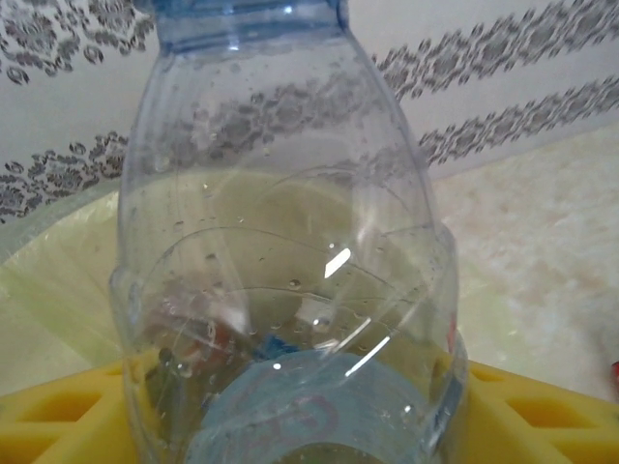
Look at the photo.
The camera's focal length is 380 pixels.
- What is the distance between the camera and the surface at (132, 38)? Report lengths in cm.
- It's roughly 29.9 centimetres from the lens.
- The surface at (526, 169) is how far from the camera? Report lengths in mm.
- About 575 millimetres.
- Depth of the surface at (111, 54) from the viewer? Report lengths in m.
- About 0.303 metres.
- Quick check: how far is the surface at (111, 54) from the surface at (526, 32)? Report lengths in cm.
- 42.1 centimetres or so.
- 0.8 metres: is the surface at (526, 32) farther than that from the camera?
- no
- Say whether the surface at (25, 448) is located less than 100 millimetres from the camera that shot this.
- yes
